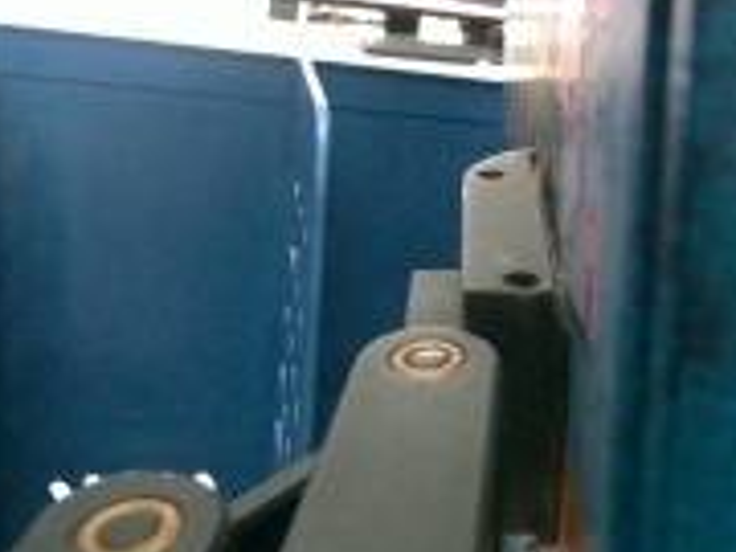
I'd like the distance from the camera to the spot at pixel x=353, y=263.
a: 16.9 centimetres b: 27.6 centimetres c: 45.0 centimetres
b: 27.6 centimetres
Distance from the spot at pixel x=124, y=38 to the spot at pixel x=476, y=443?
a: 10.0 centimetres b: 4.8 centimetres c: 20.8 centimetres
c: 20.8 centimetres
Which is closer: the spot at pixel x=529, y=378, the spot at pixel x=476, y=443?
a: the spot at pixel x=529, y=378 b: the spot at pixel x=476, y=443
b: the spot at pixel x=476, y=443
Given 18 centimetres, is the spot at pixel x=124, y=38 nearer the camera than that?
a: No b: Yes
a: No
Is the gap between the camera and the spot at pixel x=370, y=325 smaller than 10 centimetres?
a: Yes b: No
b: No
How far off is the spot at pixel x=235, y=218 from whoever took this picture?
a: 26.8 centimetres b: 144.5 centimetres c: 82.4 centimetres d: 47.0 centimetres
a: 26.8 centimetres
